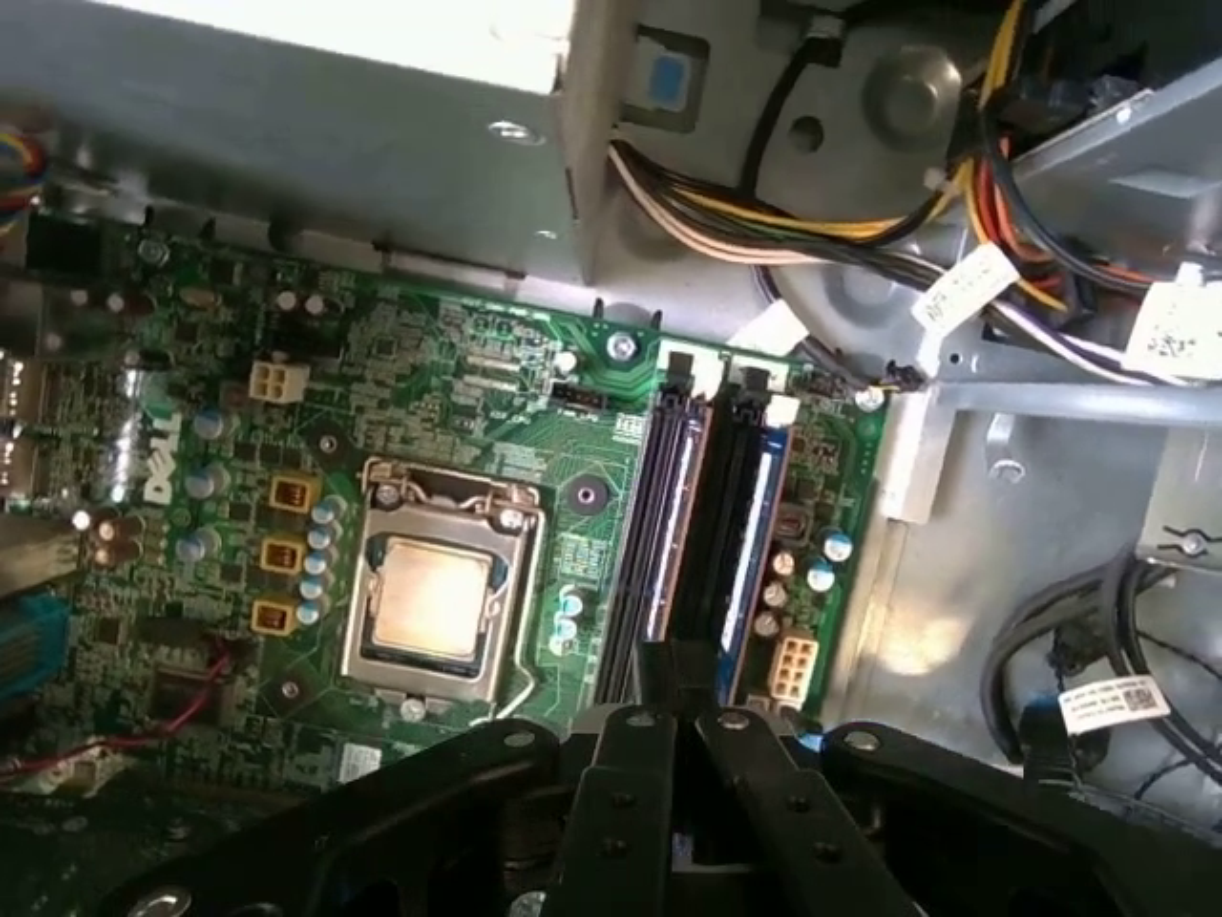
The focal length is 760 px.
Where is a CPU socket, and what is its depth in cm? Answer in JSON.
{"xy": [451, 539], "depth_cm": 21.4}
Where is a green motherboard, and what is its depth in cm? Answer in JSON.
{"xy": [249, 405], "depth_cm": 21.3}
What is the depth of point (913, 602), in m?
0.241
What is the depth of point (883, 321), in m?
0.224
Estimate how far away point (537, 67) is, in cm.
7.0
